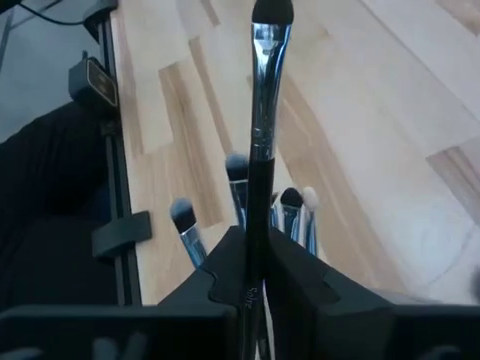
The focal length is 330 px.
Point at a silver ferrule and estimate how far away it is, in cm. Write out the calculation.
Position in the image: (272, 35)
Endpoints: (269, 159), (271, 25)
Size in pixels = √((271 - 269)² + (159 - 25)²) = 134 px
True size ≈ 3.2 cm
Depth = focal length × true size / size in pixels = 330 × 3.2 / 134 = 7.9 cm
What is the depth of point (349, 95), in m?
0.273
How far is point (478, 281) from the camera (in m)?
0.184
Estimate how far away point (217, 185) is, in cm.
27.7
